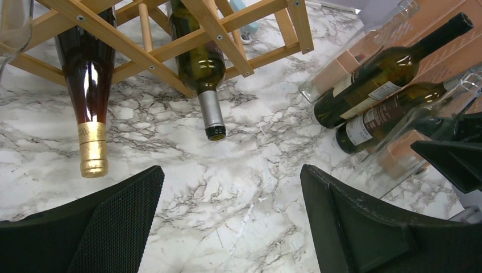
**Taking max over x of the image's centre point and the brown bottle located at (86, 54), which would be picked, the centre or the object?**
the centre

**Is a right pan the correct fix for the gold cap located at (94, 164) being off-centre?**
no

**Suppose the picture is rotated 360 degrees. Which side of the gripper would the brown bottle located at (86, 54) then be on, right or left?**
left

